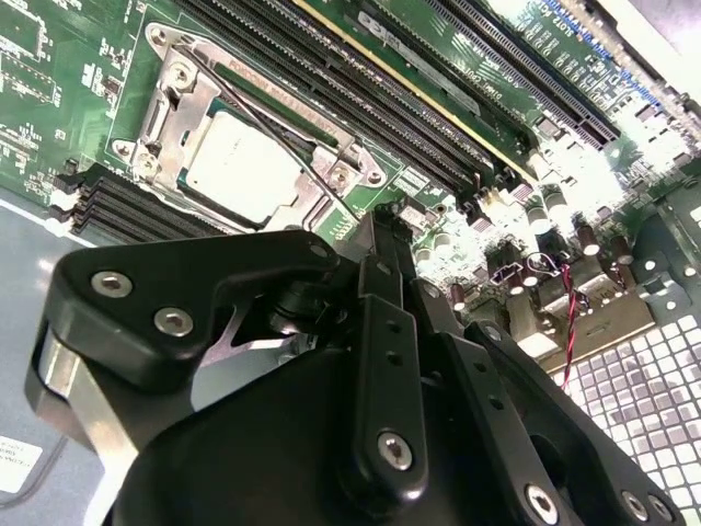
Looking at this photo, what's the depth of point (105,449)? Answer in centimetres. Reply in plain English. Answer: Point (105,449) has a depth from the camera of 6.8cm.
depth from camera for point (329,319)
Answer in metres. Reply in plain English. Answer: Point (329,319) has a depth from the camera of 0.112m.
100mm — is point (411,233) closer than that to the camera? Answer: No
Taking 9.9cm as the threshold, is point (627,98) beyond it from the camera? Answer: Yes
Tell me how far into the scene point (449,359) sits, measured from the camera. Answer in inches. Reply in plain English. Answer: Seen from the camera, point (449,359) lies at a depth of 3.6in.
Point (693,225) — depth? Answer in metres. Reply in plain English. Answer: The camera is separated from point (693,225) by 0.158m.
